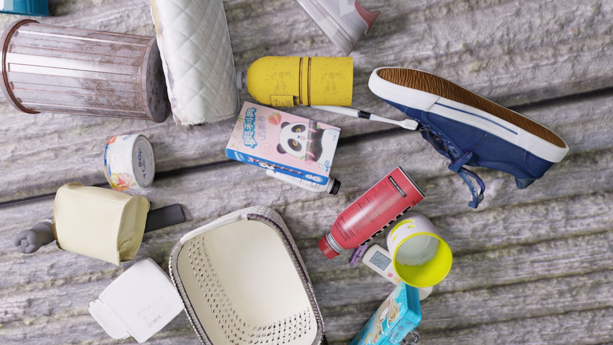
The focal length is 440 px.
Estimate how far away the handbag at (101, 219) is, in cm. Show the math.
Edges: (52, 214), (144, 232)
Actual span across the line of sight ~ 14.6 cm
Span in the image = sqrt((144 - 52)**2 + (232 - 214)**2) = 94 px
Depth = focal length * actual span / span in the image = 440 * 14.6 / 94 = 68.3 cm
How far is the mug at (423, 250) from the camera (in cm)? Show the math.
Edges: (394, 222), (439, 282)
Actual span across the line of sight ~ 11.2 cm
Span in the image = sqrt((439 - 394)**2 + (282 - 222)**2) = 75 px
Depth = focal length * actual span / span in the image = 440 * 11.2 / 75 = 65.7 cm
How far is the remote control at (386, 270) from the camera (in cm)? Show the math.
Edges: (366, 250), (429, 294)
Actual span across the line of sight ~ 12.6 cm
Span in the image = sqrt((429 - 366)**2 + (294 - 250)**2) = 77 px
Depth = focal length * actual span / span in the image = 440 * 12.6 / 77 = 72.0 cm
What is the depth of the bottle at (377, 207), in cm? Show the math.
Edges: (321, 252), (412, 180)
Actual span across the line of sight ~ 17.8 cm
Span in the image = sqrt((412 - 321)**2 + (252 - 180)**2) = 116 px
Depth = focal length * actual span / span in the image = 440 * 17.8 / 116 = 67.5 cm
